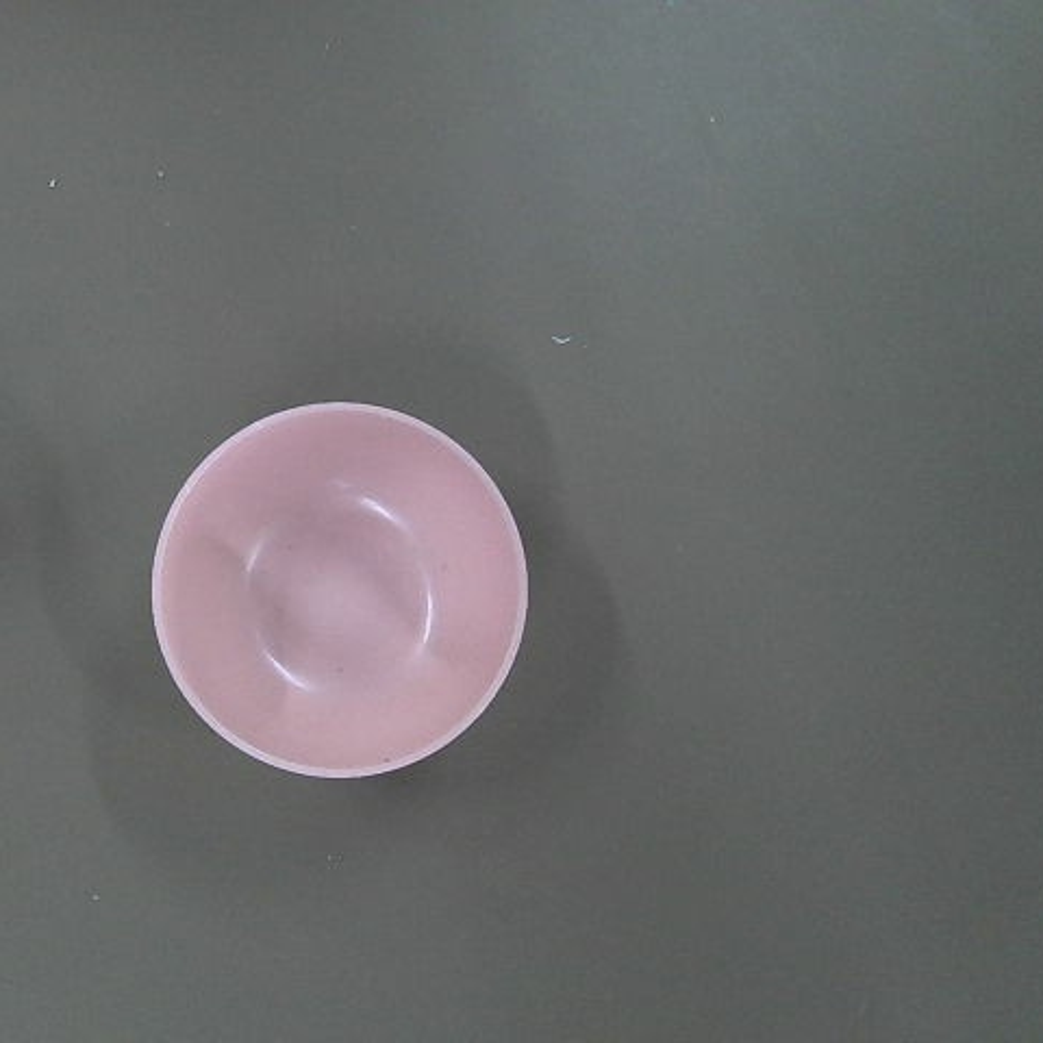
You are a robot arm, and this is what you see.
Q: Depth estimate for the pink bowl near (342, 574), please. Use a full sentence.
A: The pink bowl near (342, 574) has a depth from the camera of 41.5 cm.
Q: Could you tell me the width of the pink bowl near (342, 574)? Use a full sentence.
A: The pink bowl near (342, 574) is roughly 13.4 cm across.
